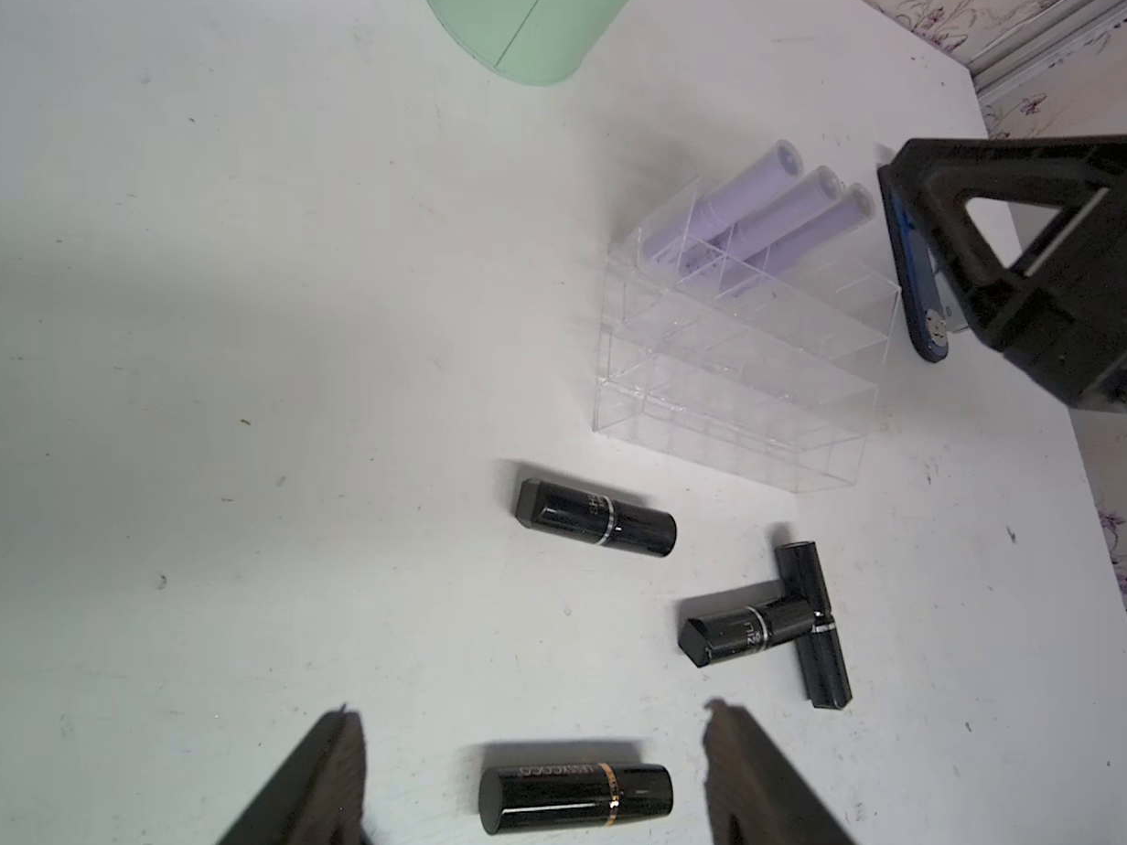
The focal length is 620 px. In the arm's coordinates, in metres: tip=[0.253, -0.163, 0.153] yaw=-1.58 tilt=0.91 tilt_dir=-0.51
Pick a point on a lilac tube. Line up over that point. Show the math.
Lilac tube: at (773, 174)
Going straight down, the gripper lands at: (318, 656)
Gap right in the picture ≈ 0.135 m
Gap up in the picture ≈ 0.168 m
Picture right, in the arm's axes = (cos(yaw), sin(yaw)) = (cos(-1.58), sin(-1.58)) = (-0.009, -1.000)
Picture up, in the arm's axes = (-sin(yaw), cos(yaw)) = (1.000, -0.009)
Move = gap right * picture right + gap up * picture up = 0.135 * (-0.009, -1.000) + 0.168 * (1.000, -0.009) = (0.167, -0.137) m
New position = tip + move = (0.253, -0.163) + (0.167, -0.137) = (0.420, -0.300) m
Distance to move = sqrt(0.167^2 + (-0.137)^2) = 0.216 m
Lined up before moving (within 0.02 m)? 0.216 >= 0.02, so no
